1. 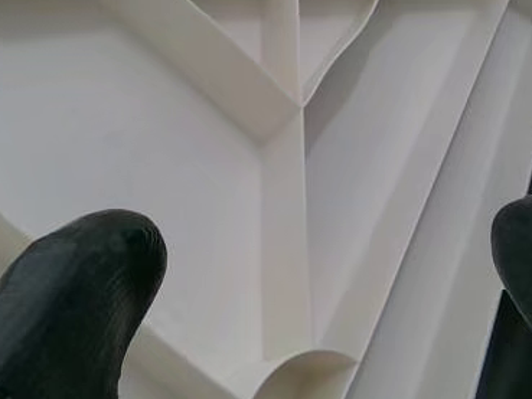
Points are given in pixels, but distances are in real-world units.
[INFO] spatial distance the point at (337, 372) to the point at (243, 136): 9 cm
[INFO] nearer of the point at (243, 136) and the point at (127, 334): The point at (127, 334)
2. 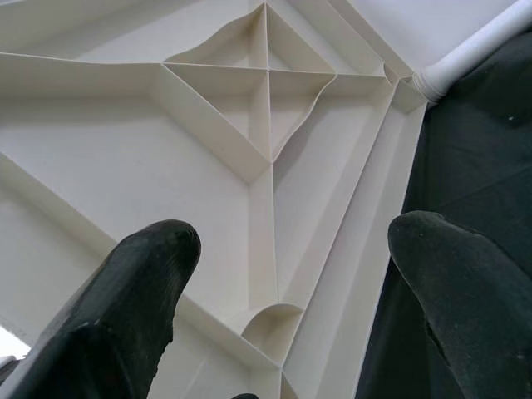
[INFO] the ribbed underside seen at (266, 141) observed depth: 23 cm
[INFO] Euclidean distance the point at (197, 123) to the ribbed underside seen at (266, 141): 5 cm
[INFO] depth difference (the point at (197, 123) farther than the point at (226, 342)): 6 cm
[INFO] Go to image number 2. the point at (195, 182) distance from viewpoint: 21 cm
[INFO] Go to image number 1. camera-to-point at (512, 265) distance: 10 cm
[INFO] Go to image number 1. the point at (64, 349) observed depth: 7 cm
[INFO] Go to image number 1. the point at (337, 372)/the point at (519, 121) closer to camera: The point at (337, 372)
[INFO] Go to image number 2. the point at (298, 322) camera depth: 18 cm
